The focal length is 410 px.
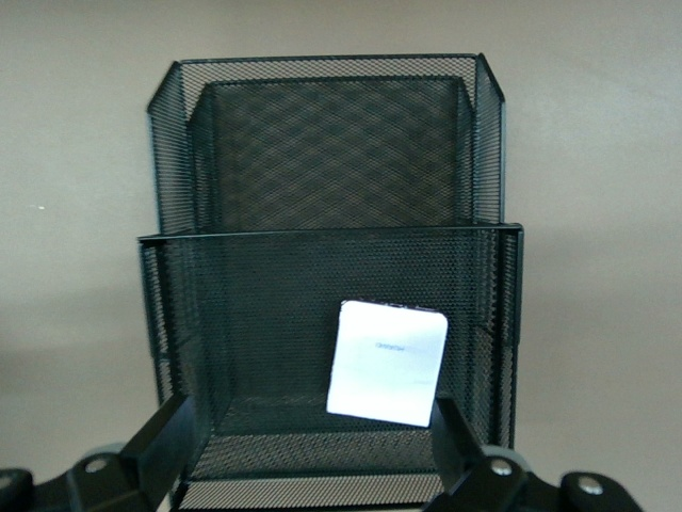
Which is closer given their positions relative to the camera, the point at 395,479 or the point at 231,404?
the point at 395,479

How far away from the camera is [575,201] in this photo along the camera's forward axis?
1.343ft

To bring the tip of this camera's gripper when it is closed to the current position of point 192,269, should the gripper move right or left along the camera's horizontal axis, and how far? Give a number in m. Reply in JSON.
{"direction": "left", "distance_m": 0.107}

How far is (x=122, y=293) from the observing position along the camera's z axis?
1.384ft

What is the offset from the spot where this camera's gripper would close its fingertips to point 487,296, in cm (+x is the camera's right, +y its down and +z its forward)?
(12.2, -3.0, 15.6)

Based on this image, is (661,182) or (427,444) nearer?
(427,444)

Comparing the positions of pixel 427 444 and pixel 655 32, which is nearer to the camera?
pixel 427 444

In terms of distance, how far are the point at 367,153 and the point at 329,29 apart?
12.0 cm

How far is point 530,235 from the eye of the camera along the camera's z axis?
0.414 metres

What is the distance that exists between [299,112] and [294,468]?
31.3 cm

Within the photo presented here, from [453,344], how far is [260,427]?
209mm

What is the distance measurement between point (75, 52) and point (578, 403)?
2.034 ft

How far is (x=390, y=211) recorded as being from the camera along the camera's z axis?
0.409m

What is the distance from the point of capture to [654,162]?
1.326 ft

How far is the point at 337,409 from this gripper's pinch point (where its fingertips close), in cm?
13.7

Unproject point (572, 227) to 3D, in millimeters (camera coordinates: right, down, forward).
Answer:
(231, -30, 413)

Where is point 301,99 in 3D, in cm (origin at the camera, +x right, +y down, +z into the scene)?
(-4.1, -15.1, 39.3)

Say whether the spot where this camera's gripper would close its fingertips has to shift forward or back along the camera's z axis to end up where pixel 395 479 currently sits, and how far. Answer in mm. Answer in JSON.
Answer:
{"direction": "forward", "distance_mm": 149}

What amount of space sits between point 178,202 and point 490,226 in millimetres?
230

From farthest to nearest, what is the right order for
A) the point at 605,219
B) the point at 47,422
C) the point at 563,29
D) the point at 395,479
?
the point at 47,422 → the point at 605,219 → the point at 563,29 → the point at 395,479

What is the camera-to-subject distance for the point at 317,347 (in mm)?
425

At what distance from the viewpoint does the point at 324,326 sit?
42.1cm

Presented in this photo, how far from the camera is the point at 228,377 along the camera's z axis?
0.420 meters

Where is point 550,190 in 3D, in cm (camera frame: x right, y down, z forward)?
(20.6, -6.7, 40.8)

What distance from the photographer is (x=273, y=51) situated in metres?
0.389

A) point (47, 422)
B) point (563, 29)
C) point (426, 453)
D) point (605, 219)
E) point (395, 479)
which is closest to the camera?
point (395, 479)

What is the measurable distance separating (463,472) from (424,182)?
324 millimetres
